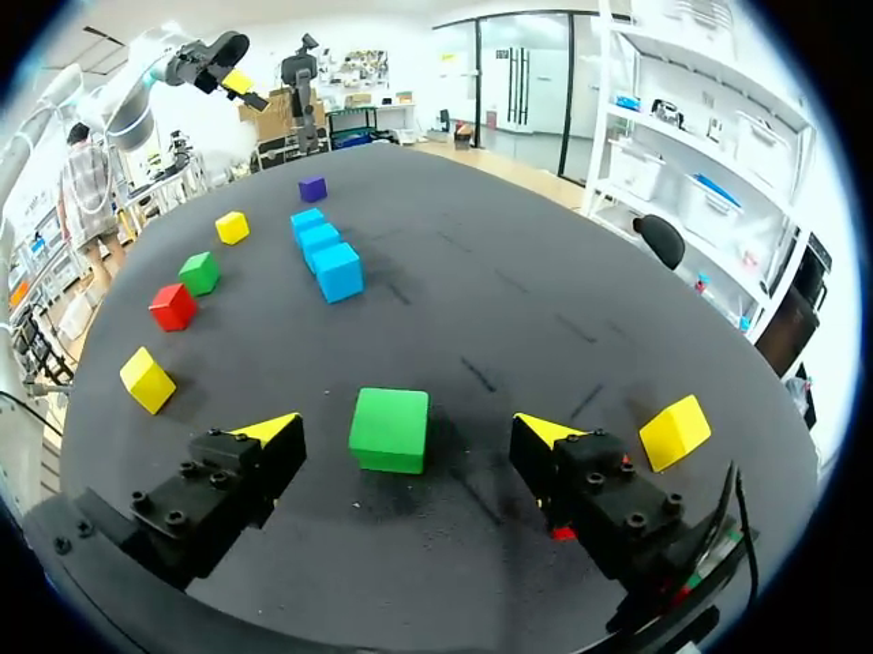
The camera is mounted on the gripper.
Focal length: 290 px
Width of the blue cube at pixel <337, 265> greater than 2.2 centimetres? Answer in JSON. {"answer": true}
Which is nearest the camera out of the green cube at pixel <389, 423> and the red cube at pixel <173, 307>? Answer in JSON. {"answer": "green cube"}
